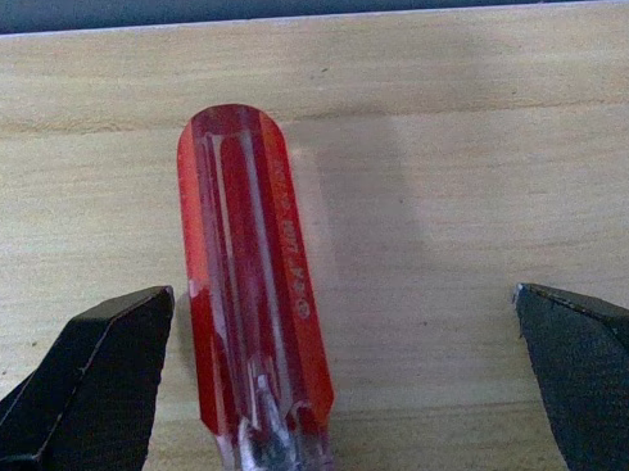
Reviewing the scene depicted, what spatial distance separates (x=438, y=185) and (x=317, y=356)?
0.170 feet

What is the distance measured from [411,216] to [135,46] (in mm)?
86

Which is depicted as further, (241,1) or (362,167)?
(241,1)

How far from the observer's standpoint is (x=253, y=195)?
101 mm

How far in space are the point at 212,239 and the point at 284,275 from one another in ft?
0.053

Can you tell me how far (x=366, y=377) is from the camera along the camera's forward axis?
0.102m

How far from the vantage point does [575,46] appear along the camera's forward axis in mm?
135

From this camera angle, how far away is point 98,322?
7.4cm

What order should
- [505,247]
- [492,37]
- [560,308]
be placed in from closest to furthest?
[560,308]
[505,247]
[492,37]

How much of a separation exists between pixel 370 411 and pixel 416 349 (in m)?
0.016

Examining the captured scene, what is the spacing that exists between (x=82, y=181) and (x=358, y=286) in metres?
0.071

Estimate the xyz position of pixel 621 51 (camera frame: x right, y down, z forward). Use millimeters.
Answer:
(80, -48, 135)

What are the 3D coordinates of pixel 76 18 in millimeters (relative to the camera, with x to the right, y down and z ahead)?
(-70, -64, 148)

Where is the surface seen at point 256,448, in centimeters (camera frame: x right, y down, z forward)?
(-1.0, 3.6, 8.4)

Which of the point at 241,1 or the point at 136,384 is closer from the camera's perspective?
the point at 136,384

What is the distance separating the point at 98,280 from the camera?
0.364 feet

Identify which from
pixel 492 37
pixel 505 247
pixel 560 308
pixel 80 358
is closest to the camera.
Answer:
pixel 80 358

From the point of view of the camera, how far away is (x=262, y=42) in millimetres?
135

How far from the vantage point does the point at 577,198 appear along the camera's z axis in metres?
0.118

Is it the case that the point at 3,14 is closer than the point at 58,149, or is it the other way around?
the point at 58,149

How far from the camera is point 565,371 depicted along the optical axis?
0.280 feet

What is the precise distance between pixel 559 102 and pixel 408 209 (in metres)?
0.050

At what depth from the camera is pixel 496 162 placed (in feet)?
0.399
